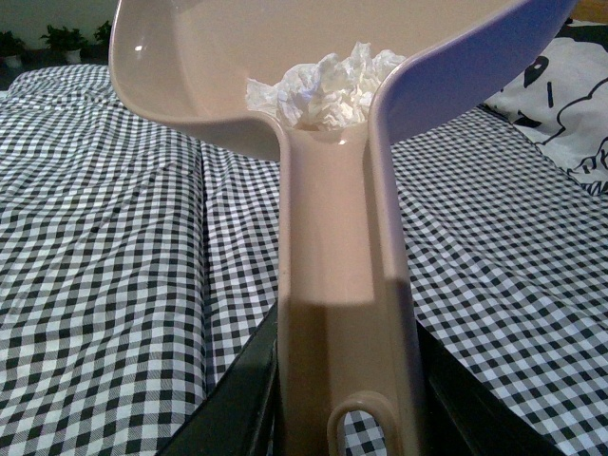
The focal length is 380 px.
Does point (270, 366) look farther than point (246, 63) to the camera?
No

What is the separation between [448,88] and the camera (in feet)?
0.353

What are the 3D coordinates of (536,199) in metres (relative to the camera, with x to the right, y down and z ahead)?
(0.433, -0.062, 0.698)

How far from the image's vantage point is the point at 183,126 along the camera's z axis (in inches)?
4.95

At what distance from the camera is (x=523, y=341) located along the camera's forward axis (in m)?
0.440

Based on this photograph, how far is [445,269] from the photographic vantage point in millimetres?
533

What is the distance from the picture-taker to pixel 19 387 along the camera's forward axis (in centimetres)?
34.0

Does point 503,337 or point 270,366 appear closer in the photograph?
point 270,366

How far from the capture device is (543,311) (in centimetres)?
47.5

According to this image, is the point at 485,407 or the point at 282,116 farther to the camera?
the point at 282,116

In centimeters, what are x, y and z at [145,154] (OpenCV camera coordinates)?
(-30.1, -15.0, 72.4)

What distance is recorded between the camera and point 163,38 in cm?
21.4

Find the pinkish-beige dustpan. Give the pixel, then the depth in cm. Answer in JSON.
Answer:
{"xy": [199, 76], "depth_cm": 21.4}

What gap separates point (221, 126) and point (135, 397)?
0.934 ft

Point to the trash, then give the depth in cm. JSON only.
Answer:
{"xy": [329, 89], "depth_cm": 16.2}

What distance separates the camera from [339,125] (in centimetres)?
15.4

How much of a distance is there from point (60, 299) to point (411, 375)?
44.1cm

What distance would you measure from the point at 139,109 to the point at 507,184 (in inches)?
29.88

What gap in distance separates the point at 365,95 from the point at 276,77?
0.062m
